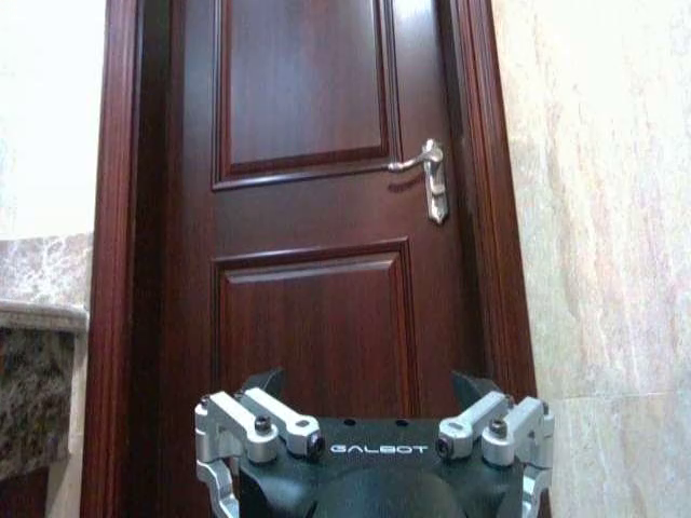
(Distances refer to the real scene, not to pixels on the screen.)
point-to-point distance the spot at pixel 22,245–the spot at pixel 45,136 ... 19.2 centimetres.
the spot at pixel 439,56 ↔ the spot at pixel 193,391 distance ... 80.8 centimetres.
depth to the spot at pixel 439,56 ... 83.4 centimetres.
